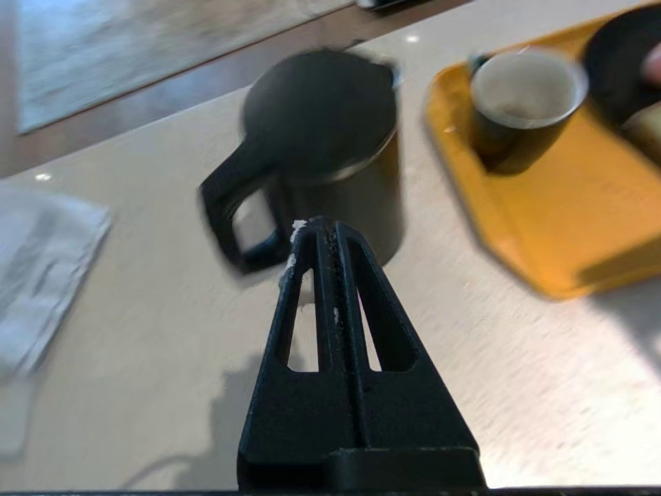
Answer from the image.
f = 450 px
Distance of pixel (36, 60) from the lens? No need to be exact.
It's 205 cm away.
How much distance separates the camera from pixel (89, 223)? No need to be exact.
About 54 cm.
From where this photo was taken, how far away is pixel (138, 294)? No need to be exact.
Roughly 49 cm.
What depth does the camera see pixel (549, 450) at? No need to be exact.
That's 38 cm.
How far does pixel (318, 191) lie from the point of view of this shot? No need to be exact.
Somewhere near 32 cm.
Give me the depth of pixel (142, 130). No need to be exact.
Looks like 59 cm.
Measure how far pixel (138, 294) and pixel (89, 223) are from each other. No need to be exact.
13 cm or so.
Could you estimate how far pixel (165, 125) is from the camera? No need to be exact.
Somewhere near 59 cm.
